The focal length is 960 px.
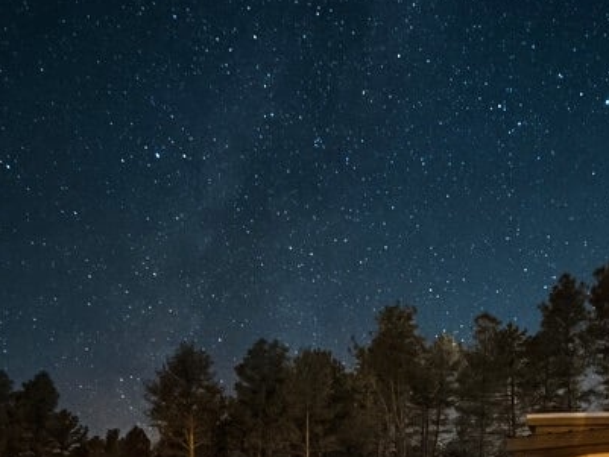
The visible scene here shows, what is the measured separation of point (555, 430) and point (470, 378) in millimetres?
28286

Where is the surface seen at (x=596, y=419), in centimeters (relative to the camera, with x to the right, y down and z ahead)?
(569, 373, 1831)

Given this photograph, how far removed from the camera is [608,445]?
51.6 ft

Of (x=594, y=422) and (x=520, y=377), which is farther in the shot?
(x=520, y=377)

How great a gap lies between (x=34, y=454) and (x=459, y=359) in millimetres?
22562

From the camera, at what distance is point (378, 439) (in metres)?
47.1

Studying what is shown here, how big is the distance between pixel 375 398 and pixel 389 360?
213cm

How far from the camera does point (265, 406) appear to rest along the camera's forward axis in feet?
152

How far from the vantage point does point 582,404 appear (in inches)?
1552

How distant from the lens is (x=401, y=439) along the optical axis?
46.5m

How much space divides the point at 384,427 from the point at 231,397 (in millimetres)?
8042

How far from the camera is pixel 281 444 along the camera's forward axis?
150ft

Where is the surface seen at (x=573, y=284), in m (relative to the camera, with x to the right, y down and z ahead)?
(11.62, 2.44, 41.03)

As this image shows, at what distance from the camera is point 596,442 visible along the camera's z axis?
15770 millimetres

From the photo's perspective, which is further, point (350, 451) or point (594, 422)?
point (350, 451)

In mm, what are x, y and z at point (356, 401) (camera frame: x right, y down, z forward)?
(2677, 8975, 48989)

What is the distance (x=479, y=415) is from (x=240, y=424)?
1193cm

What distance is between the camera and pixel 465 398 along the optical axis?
47.4 m

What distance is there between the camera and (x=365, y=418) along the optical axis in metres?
46.9

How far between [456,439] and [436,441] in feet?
4.33
